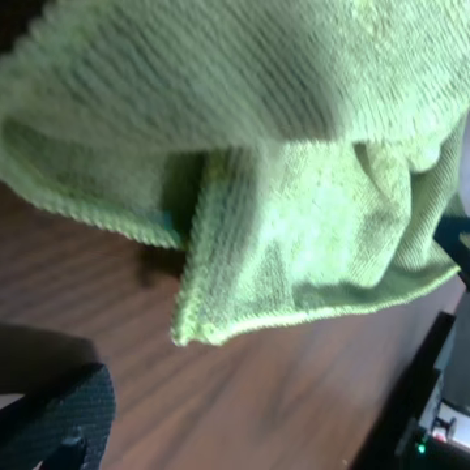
What's the horizontal offset of the cloth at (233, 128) from the tool tip in this view (cm)?
left 0.9 cm
how far is the cloth off the gripper line vertically in the hand cam
Measure in cm.
up 5.7 cm
